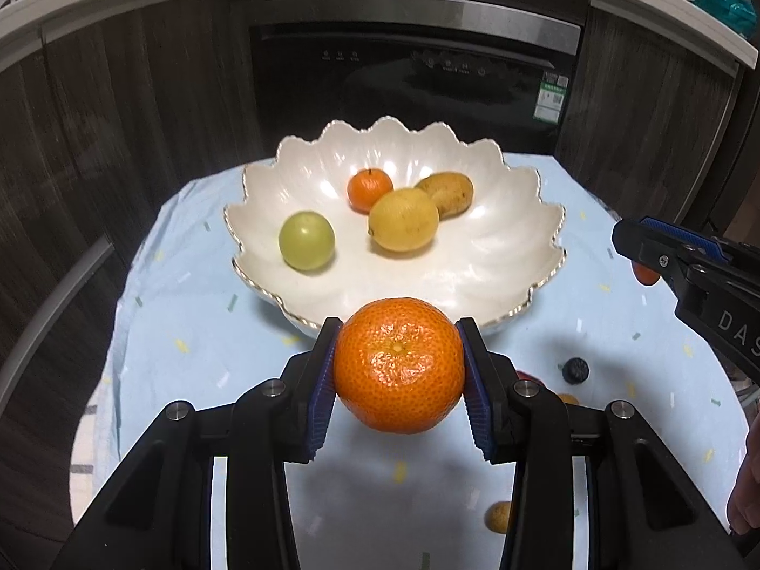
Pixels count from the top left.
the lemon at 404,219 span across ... 0.060 m
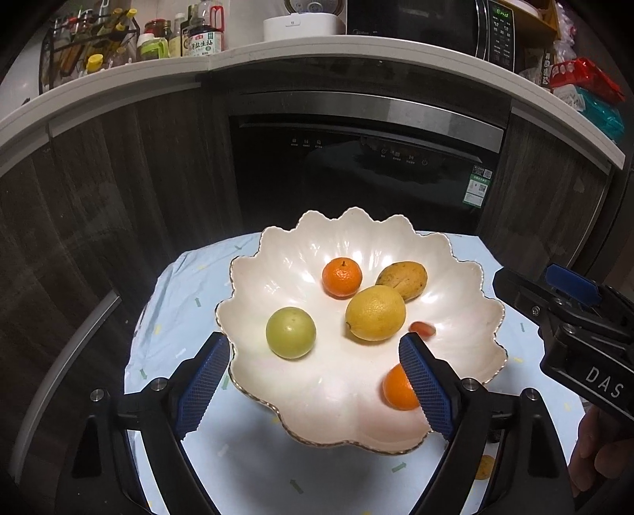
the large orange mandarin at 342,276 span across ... 0.045 m
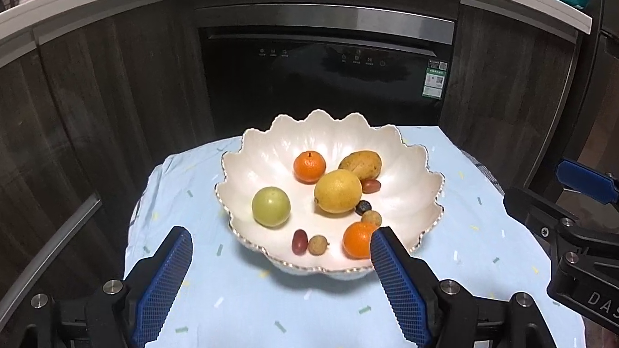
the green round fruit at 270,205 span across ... 0.046 m
